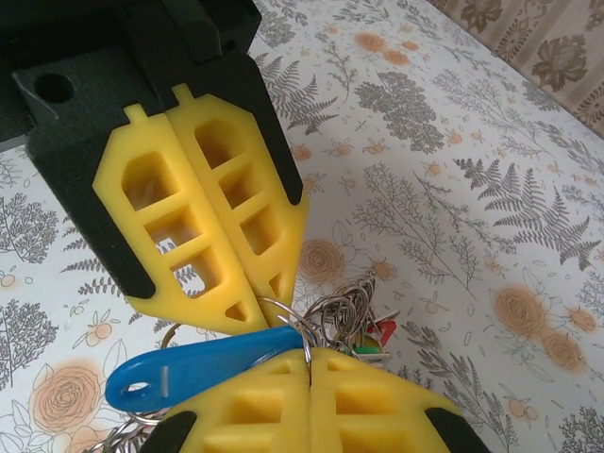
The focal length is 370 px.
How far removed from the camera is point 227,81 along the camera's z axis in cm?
8.9

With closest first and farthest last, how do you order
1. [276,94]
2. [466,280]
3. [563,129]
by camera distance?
[466,280], [276,94], [563,129]

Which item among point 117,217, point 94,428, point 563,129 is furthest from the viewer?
point 563,129

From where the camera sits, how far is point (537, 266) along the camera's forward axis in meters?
0.33

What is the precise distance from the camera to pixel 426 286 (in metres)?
0.31

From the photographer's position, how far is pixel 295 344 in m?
0.10

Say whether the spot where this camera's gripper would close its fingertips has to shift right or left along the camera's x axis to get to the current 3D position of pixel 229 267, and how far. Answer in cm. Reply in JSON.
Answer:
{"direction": "left", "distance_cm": 1.9}

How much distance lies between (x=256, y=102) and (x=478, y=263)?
0.29 meters

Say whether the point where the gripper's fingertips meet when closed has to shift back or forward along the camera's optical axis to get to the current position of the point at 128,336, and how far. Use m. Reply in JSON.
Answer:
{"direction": "forward", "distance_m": 0.161}

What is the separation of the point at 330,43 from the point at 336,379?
1.548 ft

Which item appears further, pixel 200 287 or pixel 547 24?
pixel 547 24

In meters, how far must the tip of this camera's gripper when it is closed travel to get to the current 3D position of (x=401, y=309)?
0.21

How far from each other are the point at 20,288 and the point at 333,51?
1.332 feet

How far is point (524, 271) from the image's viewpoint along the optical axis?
32.7 cm

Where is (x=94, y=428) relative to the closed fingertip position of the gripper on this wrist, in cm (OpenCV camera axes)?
(-13.1, 8.9, 13.1)

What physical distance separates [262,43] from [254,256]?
42.1cm

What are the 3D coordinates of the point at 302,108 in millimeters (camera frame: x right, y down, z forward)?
(-2, -127, 396)

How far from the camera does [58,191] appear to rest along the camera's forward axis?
0.07m

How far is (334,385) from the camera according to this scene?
2.78 inches

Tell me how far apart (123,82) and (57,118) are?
15 mm

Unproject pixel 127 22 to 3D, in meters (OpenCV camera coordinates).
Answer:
(-0.037, -0.043, 0.077)

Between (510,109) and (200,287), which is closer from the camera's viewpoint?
(200,287)

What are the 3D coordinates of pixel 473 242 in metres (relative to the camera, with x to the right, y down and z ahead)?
(0.154, 0.014, 0.336)

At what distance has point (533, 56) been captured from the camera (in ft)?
1.64

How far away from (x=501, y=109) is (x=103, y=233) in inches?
19.02

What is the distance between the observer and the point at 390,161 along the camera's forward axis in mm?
373

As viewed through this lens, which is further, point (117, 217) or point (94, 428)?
point (94, 428)
